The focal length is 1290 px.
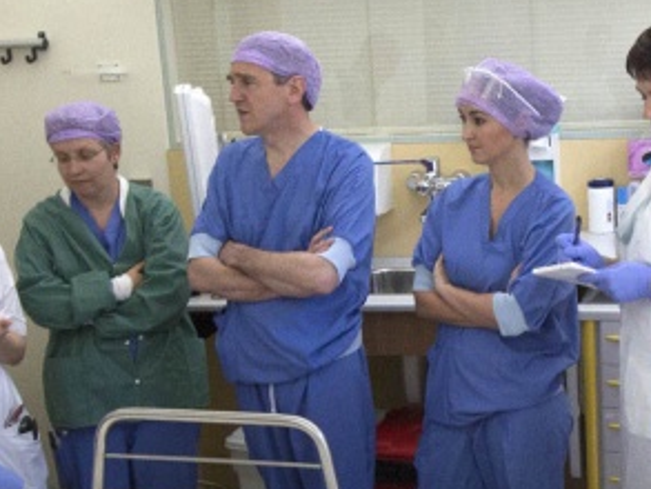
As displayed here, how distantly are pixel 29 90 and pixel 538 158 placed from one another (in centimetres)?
179

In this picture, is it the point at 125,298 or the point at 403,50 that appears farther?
the point at 403,50

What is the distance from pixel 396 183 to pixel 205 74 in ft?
2.47

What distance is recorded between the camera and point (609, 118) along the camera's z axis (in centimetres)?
427

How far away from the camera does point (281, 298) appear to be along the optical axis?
3193 mm

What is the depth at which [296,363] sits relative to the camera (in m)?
3.18

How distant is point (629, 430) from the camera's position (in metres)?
2.97

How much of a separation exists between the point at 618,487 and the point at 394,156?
1377mm

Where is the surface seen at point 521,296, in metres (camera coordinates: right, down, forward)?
(0.44, 0.12, 2.98)

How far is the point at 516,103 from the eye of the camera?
3.07 m

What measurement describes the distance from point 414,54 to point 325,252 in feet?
4.59

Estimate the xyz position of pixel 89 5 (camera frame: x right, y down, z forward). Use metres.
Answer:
(-0.82, -0.82, 4.48)

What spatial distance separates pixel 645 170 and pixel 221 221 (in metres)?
1.48

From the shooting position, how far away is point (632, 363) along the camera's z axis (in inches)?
116

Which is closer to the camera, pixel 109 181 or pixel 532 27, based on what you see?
pixel 109 181

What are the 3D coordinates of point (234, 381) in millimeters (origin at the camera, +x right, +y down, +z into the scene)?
(-236, 353, 3311)

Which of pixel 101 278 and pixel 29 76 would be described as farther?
pixel 29 76

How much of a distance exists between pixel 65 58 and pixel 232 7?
2.05ft

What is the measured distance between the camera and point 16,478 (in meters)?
2.42

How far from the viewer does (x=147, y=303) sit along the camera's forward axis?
3.28 m

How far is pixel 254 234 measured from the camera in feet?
10.8
